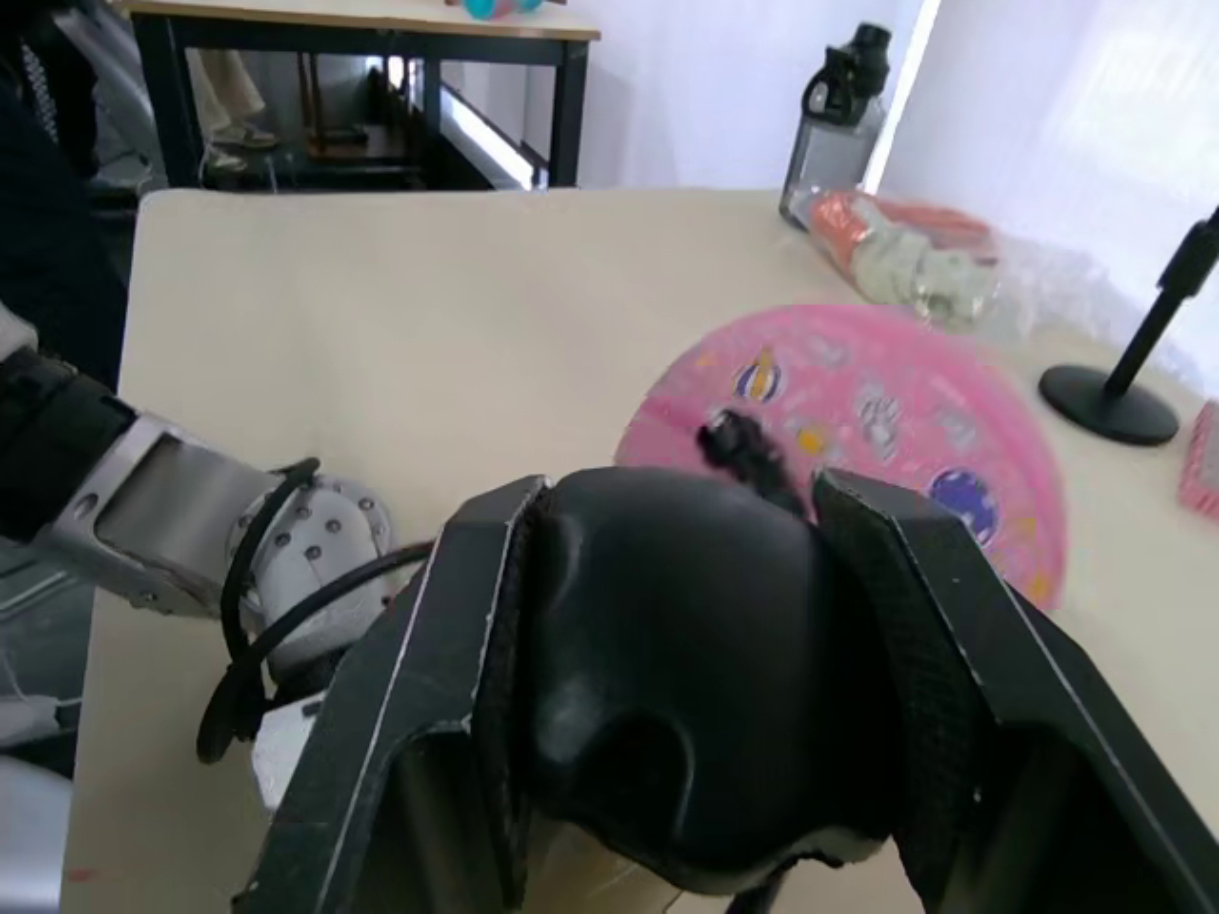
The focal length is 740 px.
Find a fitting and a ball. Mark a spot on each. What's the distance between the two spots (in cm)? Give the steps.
Fitting: pixel (738, 444), depth: about 22.9 cm
Ball: pixel (869, 425), depth: about 24.9 cm
Gap in the image plane: about 4.8 cm
Depth gap = 24.9 - 22.9 = 2.0 cm
Distance = sqrt(gap in the image plane^2 + depth gap^2) = sqrt(4.8^2 + 2.0^2) = 5.2 cm
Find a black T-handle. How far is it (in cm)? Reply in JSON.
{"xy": [682, 657], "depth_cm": 6.8}
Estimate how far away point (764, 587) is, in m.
0.07
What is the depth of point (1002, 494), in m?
0.25
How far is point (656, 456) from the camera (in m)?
0.28
